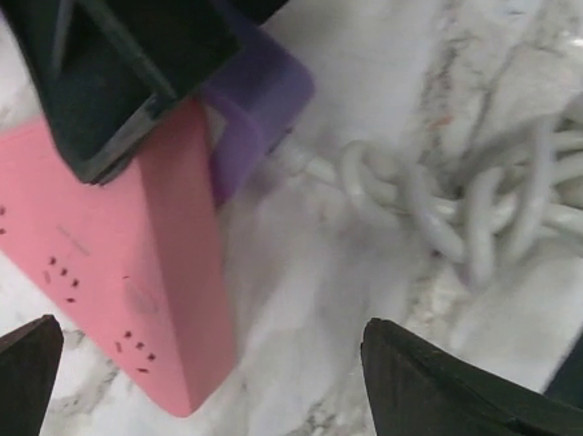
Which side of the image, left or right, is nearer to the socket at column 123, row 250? Left.
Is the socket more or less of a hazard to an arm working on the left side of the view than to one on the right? More.
